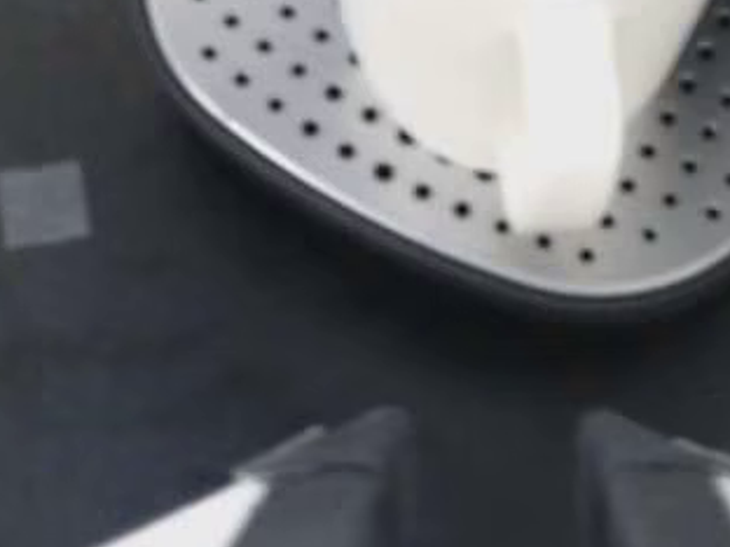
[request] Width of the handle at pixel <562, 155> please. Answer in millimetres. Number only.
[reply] 15
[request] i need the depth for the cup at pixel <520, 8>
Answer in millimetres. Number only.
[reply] 227
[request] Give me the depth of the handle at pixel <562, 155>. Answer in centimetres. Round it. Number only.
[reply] 23
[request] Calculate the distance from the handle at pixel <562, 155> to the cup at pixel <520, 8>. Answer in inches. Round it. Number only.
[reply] 1
